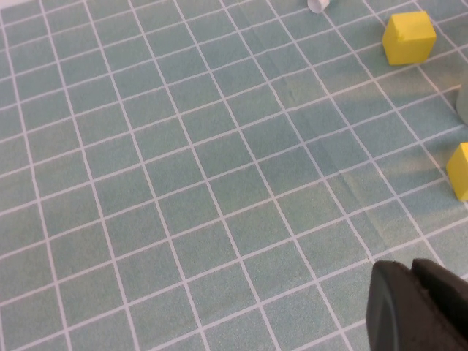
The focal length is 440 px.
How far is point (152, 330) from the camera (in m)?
0.34
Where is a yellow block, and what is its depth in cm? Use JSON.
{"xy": [408, 40], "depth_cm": 41.6}
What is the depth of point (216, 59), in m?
0.47
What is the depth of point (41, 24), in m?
0.51
